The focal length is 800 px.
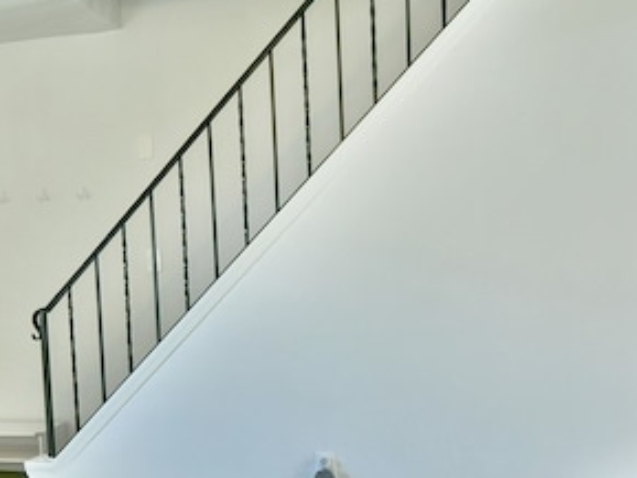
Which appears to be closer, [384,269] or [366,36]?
[384,269]

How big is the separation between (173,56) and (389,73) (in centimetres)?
116

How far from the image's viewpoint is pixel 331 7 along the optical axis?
164 inches

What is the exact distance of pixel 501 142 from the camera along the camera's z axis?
127 inches

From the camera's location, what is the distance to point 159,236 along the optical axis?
432 cm

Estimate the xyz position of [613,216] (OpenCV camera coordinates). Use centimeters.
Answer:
(110, -7, 318)

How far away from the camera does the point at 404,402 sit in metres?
3.26

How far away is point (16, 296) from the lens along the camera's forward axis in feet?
14.7

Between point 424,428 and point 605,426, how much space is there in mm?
677

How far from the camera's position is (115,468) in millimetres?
3458

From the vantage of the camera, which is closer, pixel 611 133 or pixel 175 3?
pixel 611 133

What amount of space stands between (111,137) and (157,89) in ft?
1.22

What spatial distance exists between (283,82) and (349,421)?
1833mm

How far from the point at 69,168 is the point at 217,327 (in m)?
1.62

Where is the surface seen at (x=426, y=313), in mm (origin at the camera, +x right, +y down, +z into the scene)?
(424, 306, 3246)

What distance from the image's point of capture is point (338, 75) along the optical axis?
13.0 ft

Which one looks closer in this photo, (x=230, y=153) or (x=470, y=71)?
(x=470, y=71)

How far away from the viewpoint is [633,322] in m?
3.16

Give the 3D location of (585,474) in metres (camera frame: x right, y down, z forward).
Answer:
(1.03, 0.92, 3.17)

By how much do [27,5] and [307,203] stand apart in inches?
71.3

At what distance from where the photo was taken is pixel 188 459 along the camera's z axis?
3.41 metres
